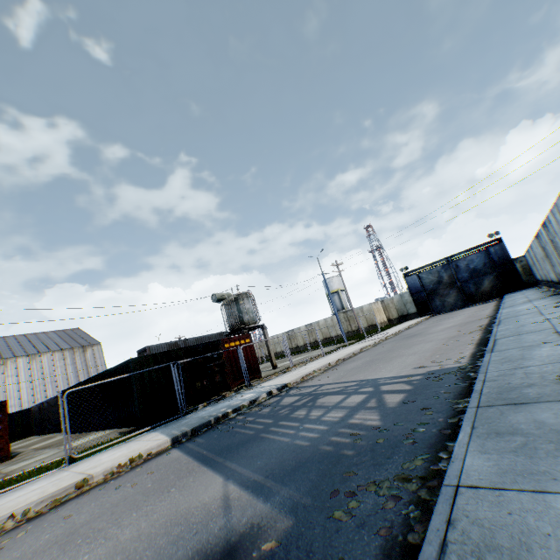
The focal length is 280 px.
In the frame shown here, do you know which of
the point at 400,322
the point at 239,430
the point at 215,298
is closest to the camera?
the point at 239,430

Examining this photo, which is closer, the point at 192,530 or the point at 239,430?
the point at 192,530

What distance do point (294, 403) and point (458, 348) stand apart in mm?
5895

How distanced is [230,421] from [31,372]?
167 ft

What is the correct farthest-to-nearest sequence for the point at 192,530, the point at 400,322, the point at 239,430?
the point at 400,322
the point at 239,430
the point at 192,530

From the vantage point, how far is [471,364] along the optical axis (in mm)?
7051

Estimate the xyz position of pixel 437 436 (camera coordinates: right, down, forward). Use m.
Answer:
(2.18, 2.16, 3.88)

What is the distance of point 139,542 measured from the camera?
3461 millimetres

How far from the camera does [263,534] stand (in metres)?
2.90

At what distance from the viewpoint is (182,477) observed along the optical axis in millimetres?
5230

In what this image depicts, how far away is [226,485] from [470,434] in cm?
351

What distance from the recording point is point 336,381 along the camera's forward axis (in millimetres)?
10148

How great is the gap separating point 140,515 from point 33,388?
174 feet

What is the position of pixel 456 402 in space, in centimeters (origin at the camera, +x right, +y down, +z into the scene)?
(306, 213, 486)

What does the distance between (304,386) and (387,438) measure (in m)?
7.25

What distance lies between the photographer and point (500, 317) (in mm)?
12750

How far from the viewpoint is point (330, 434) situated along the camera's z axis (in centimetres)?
515

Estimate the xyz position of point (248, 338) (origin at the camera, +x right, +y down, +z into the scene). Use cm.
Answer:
(-209, 392, 1886)

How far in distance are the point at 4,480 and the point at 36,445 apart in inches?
497

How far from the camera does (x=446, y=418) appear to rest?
4.34m

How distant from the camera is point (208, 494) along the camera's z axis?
13.7 feet

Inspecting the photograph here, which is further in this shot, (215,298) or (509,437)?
(215,298)

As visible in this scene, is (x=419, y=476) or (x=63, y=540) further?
(x=63, y=540)
